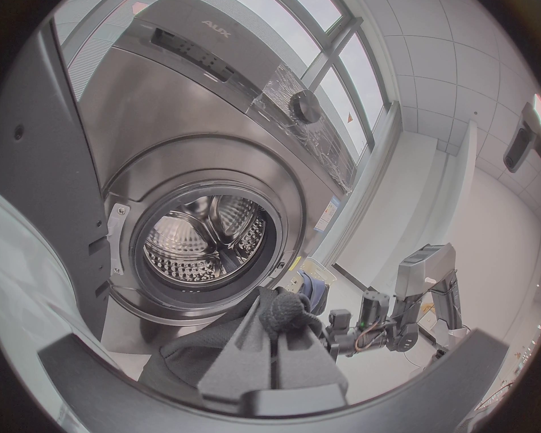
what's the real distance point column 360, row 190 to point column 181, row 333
217.3 cm
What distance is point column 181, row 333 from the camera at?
29.9 cm
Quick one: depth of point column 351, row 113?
136.9 cm
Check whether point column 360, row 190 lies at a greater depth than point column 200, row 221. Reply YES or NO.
YES
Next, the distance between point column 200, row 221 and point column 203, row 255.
16.4 cm
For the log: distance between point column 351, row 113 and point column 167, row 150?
197.6 cm
